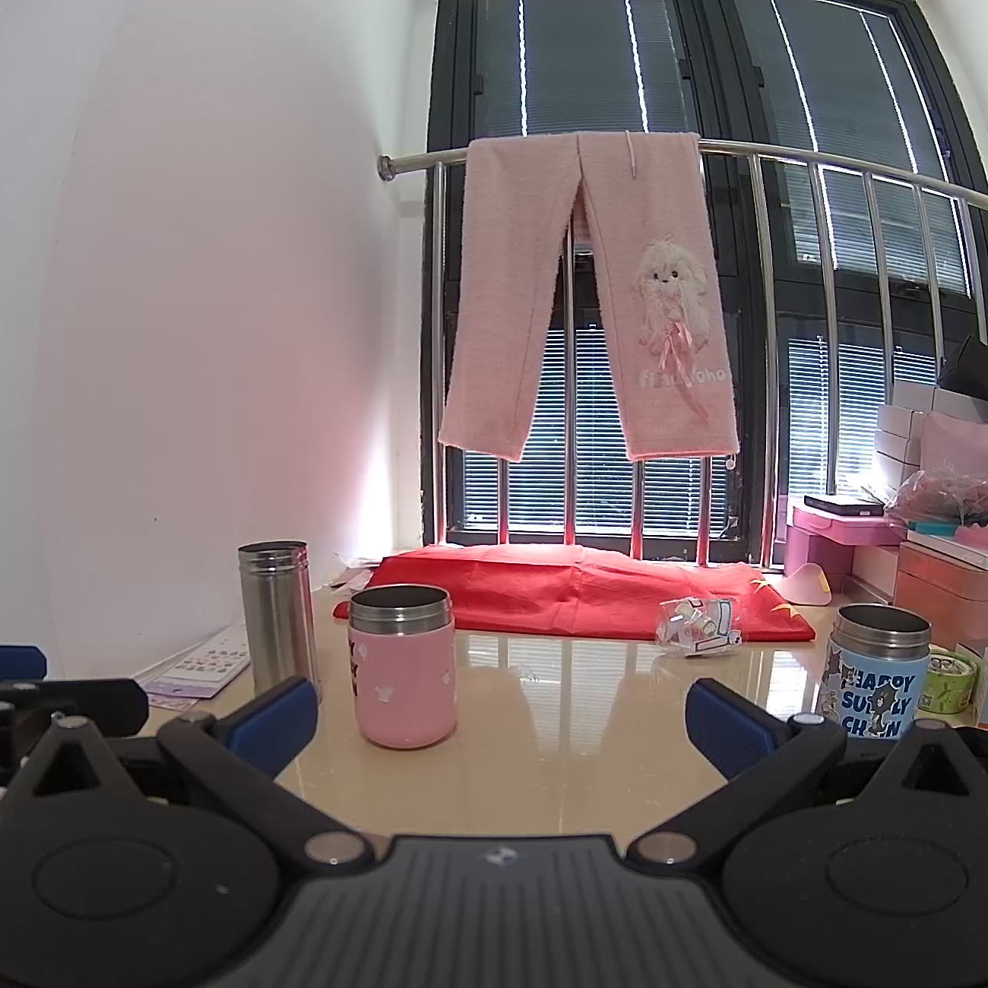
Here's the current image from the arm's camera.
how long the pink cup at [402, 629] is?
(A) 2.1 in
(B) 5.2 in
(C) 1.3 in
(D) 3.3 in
(B) 5.2 in
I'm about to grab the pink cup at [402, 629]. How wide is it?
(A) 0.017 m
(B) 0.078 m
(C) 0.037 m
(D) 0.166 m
(B) 0.078 m
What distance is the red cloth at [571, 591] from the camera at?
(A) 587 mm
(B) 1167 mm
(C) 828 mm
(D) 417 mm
(C) 828 mm
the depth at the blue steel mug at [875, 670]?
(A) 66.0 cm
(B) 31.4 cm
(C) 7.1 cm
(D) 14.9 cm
(B) 31.4 cm
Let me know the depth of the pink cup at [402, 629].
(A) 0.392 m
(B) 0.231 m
(A) 0.392 m
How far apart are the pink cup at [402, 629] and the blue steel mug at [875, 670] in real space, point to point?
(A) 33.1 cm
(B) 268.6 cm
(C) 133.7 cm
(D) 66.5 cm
(A) 33.1 cm
